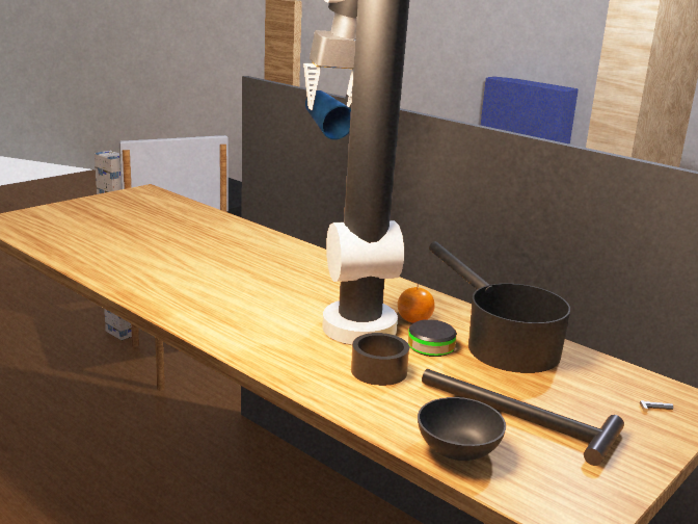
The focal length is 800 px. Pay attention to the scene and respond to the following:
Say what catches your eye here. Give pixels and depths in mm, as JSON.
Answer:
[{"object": "cup", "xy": [333, 120], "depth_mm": 1642}, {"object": "pot", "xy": [511, 336], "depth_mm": 1333}, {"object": "can", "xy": [432, 338], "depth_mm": 1382}]

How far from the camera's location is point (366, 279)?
1398 millimetres

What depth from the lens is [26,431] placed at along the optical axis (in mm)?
2705

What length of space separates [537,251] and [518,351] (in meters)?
0.593

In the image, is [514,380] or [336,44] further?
[336,44]

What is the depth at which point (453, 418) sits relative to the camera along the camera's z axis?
117.6 cm

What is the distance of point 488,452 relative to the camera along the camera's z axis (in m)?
1.088

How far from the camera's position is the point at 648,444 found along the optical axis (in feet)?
3.841

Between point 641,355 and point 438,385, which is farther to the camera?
point 641,355

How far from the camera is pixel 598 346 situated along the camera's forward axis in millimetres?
1833

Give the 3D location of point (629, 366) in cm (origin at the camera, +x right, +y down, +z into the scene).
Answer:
(49.3, 18.3, 139.7)

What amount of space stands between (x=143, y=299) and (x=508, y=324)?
699 mm

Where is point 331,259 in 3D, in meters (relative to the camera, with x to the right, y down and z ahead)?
(-0.030, -0.005, 1.420)

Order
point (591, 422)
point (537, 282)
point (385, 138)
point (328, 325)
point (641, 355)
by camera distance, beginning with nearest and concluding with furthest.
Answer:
point (591, 422) → point (385, 138) → point (328, 325) → point (641, 355) → point (537, 282)

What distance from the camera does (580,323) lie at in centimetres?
185.2

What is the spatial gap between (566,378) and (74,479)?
1.728 metres

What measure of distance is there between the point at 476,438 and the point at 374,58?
0.596 metres

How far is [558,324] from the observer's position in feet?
4.390
